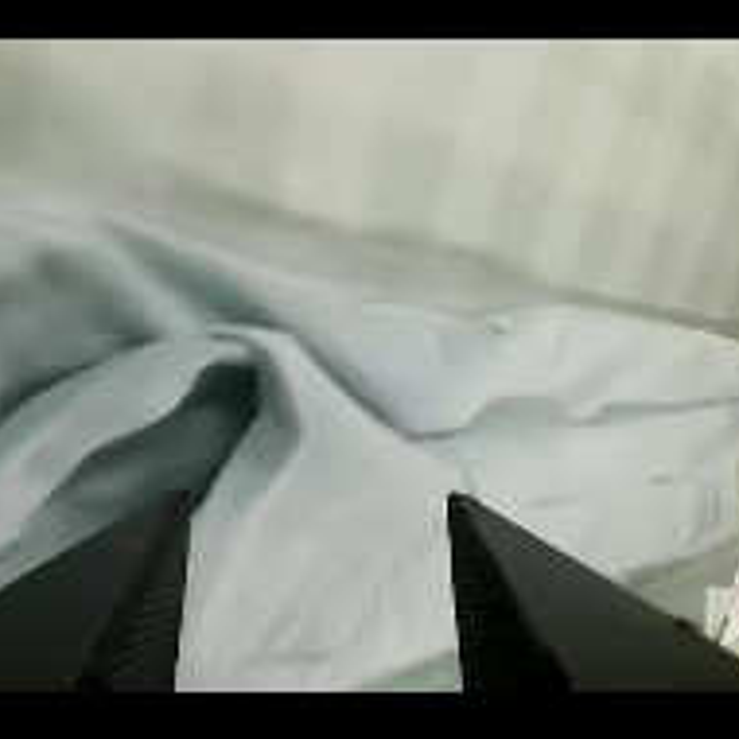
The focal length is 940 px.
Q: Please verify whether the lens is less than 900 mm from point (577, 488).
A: yep
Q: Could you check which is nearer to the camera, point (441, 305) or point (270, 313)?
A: point (270, 313)
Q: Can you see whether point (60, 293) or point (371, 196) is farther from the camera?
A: point (371, 196)
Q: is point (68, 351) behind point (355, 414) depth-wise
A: nope
